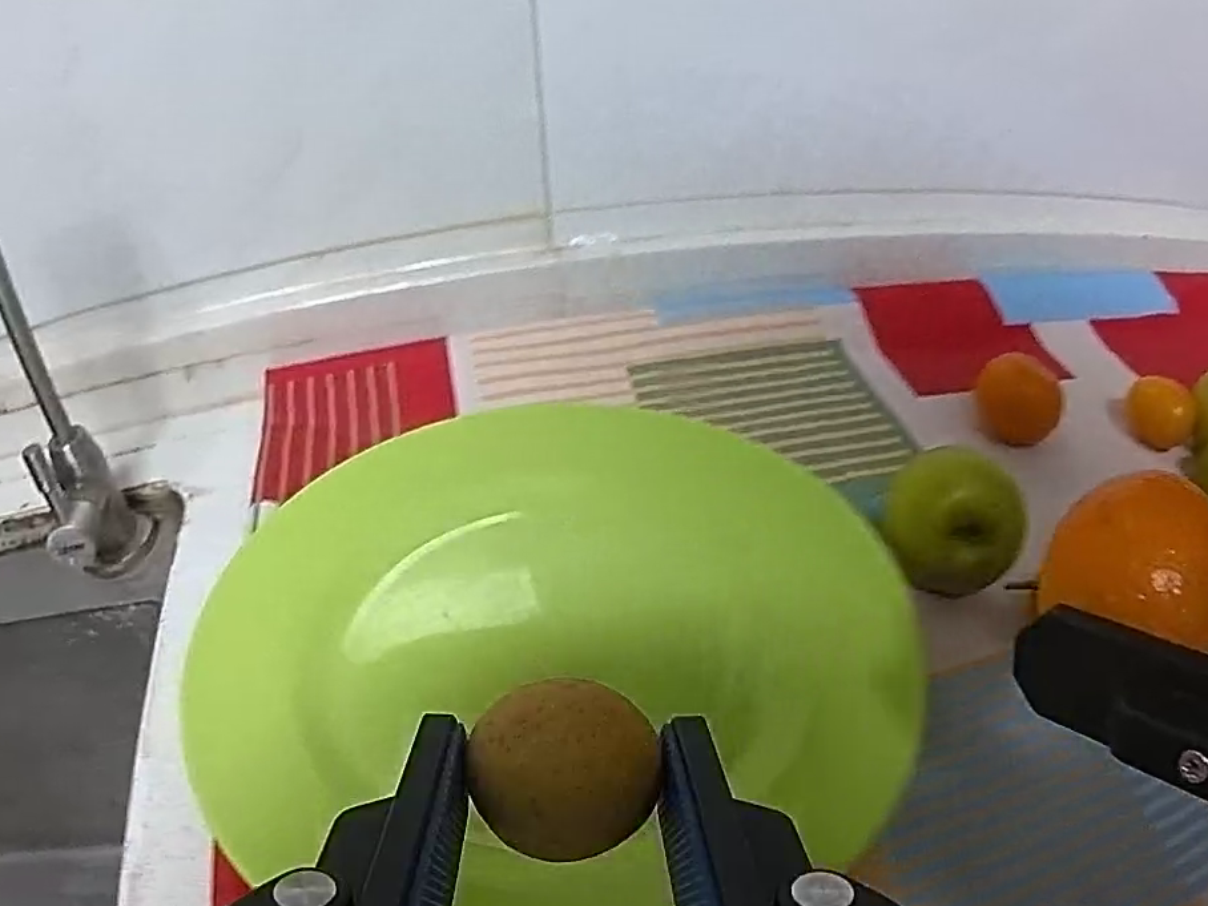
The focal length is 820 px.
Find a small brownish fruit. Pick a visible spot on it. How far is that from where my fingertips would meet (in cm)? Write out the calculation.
Where the fingertips would meet: at (560, 744), depth: about 13.1 cm
Small brownish fruit: at (559, 758), depth: about 10.6 cm
Ahead = object depth - fingertip depth = 10.6 - 13.1 = -2.5 cm
Right of the fingertips: about 0.0 cm
Down from the fingertips: about -0.5 cm
Straight-line distance = sqrt(ahead^2 + right^2 + down^2) = sqrt((-2.5)^2 + 0.0^2 + (-0.5)^2) = 2.5 cm
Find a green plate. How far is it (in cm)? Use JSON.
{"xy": [648, 555], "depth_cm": 27.5}
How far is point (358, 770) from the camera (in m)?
0.22
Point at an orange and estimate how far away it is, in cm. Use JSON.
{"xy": [1143, 555], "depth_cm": 10.3}
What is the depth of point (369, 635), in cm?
25.4
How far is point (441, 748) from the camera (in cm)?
10.9
